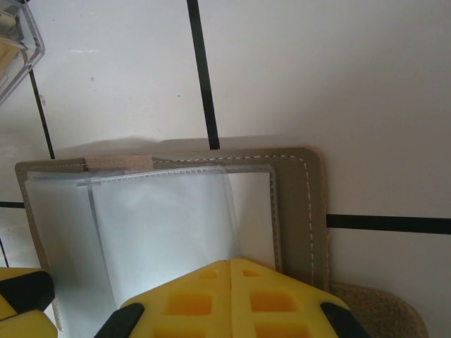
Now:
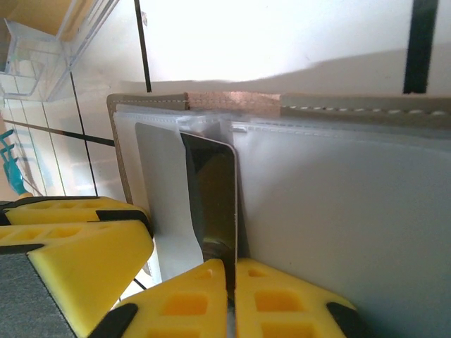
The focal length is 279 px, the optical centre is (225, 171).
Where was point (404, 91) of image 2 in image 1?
[210, 148]
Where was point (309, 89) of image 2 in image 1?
[162, 150]
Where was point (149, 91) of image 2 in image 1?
[52, 158]
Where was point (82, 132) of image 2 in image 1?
out of view
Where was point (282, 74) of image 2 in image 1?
[145, 141]
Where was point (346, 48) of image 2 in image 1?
[177, 124]
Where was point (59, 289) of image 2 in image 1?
out of view
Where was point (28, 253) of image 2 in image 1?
out of view
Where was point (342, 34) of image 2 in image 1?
[173, 115]
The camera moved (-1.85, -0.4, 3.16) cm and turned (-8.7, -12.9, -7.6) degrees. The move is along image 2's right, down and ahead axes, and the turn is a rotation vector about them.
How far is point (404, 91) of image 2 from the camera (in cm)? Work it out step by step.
In image 1: (210, 148)
Lens distortion: small
Corrected for the turn = (210, 148) rotated by (8.7, 12.9, 7.6) degrees = (280, 106)
Disparity in x = 280 - 404 = -124 px
Pixels from centre = 280 - 225 = 55 px
Depth = (focal length * move right - pixels from centre * move ahead) / disparity = (279 * (-1.85) - 55 * 3.16) / (-124) = (-516.15 - 173.8) / (-124) = -689.95 / (-124) = 5.6 cm
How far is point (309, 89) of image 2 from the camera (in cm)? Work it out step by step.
In image 1: (162, 150)
Lens distortion: small
Corrected for the turn = (162, 150) rotated by (8.7, 12.9, 7.6) degrees = (231, 103)
Disparity in x = 231 - 309 = -78 px
Pixels from centre = 231 - 225 = 6 px
Depth = (focal length * move right - pixels from centre * move ahead) / disparity = (279 * (-1.85) - 6 * 3.16) / (-78) = (-516.15 - 18.96) / (-78) = -535.11 / (-78) = 6.9 cm
